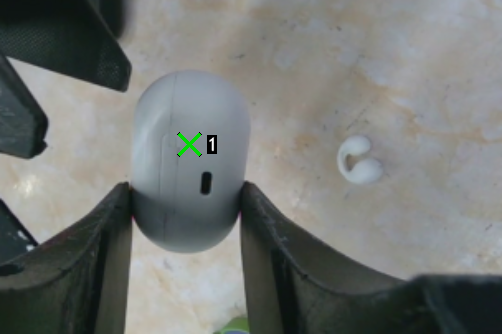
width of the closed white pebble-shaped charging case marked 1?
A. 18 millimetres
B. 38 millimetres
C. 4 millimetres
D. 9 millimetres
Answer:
B.
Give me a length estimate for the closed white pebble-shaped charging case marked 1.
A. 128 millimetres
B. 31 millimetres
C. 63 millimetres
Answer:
C.
